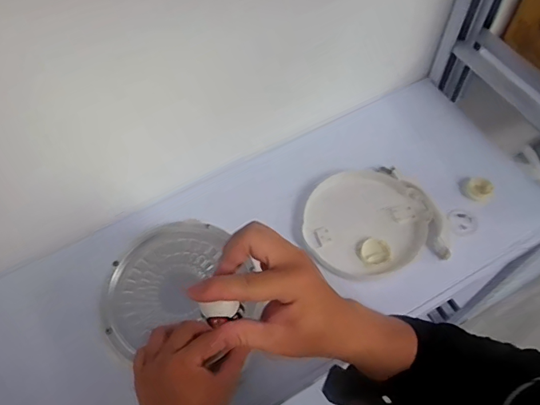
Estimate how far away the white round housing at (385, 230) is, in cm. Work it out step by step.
Edge pixels: (301, 224), (444, 224)
True size: about 24.9 cm
Apparent size = 444 - 301 = 143 px
Focal length: about 460 px
Distance from the camera = focal length * true size / apparent size = 460 * 24.9 / 143 = 80.1 cm
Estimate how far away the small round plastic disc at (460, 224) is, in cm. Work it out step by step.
Edge pixels: (448, 222), (477, 222)
True size: about 5.0 cm
Apparent size = 477 - 448 = 29 px
Distance from the camera = focal length * true size / apparent size = 460 * 5.0 / 29 = 79.3 cm
